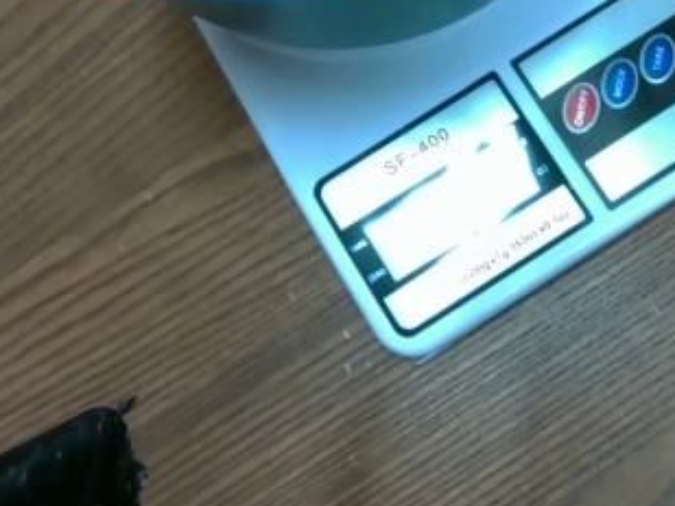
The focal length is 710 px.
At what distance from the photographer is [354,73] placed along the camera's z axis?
22.6 cm

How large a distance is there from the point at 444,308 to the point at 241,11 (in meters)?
0.099

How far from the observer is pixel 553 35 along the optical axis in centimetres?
20.8

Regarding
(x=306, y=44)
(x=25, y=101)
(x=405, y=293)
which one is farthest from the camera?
(x=25, y=101)

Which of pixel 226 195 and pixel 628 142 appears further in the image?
pixel 226 195

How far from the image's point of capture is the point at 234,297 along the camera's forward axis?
247mm

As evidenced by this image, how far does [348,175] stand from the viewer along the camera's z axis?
8.74 inches

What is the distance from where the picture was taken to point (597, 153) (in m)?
0.202

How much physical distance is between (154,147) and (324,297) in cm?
8.5

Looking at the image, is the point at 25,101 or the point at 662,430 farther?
the point at 25,101

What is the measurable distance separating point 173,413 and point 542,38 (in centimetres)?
16.7

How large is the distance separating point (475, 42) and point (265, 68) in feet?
0.227

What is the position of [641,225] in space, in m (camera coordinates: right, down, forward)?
(0.094, -0.008, 0.209)

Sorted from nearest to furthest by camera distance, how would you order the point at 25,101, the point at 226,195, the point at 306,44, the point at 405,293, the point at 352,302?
the point at 306,44
the point at 405,293
the point at 352,302
the point at 226,195
the point at 25,101

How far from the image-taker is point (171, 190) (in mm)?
262

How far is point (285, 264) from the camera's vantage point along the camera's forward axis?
0.243 meters

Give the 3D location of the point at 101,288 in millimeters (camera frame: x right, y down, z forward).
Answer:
(-78, 12, 263)

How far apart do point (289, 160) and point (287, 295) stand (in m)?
0.045

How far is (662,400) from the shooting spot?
0.199 meters

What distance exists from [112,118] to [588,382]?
0.626ft

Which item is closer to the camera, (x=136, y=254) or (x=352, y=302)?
(x=352, y=302)

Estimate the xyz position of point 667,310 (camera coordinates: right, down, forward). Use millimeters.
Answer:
(99, 18, 203)

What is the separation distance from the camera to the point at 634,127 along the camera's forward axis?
20.0 centimetres
